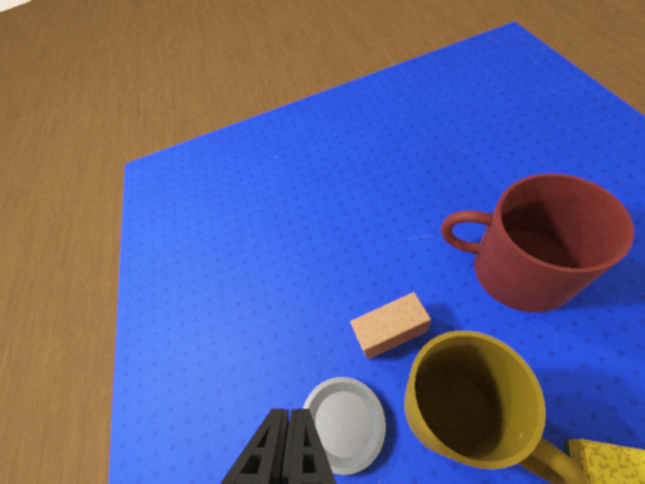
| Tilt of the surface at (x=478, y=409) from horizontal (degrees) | 0 |
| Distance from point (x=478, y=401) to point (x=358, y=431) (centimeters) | 9.8 |
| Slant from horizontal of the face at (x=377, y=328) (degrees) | 0 |
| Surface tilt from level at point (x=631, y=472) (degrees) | 0 |
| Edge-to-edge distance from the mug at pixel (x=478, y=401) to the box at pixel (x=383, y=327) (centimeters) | 2.6 |
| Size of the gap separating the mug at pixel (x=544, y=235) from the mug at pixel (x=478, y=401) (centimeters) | 7.2 |
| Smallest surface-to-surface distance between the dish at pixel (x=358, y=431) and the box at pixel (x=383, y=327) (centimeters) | 2.0 |
